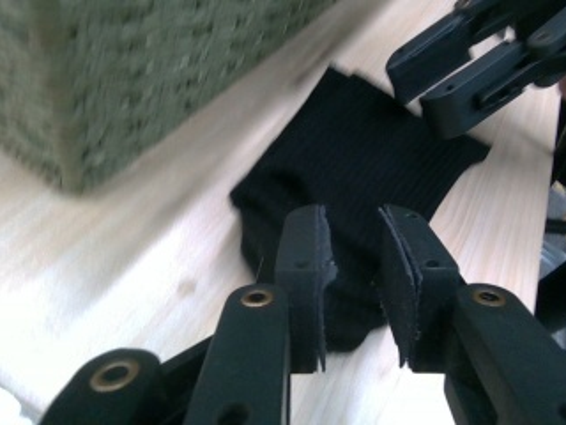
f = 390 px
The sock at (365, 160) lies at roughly 19.0 centimeters from the camera.
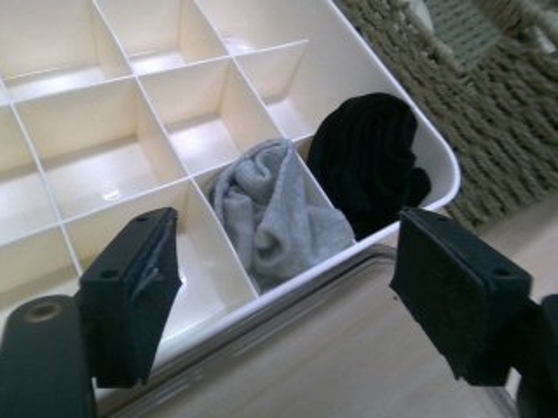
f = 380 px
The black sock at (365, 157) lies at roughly 19.0 centimeters from the camera.
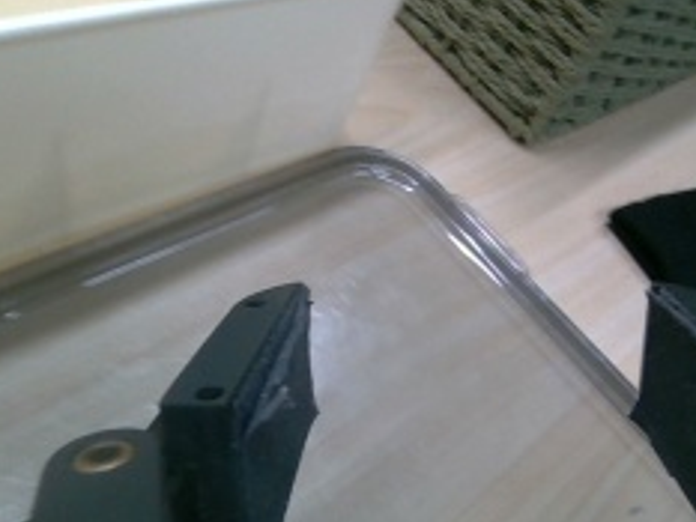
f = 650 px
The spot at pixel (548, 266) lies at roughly 23.9 centimeters from the camera.
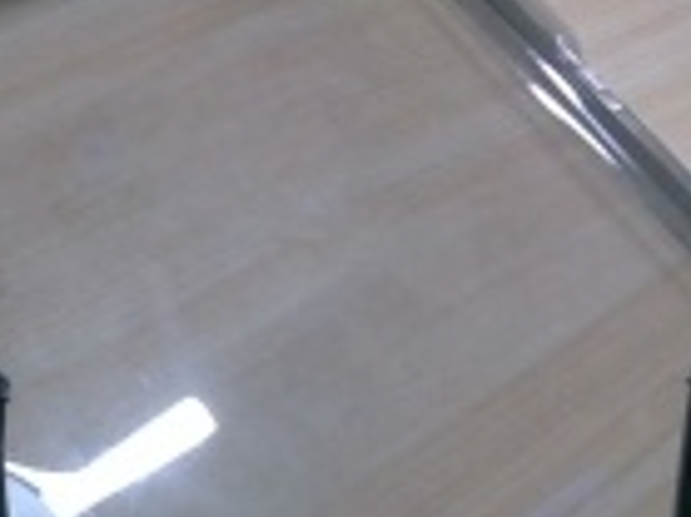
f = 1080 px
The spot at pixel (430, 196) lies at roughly 19.2 centimeters from the camera.
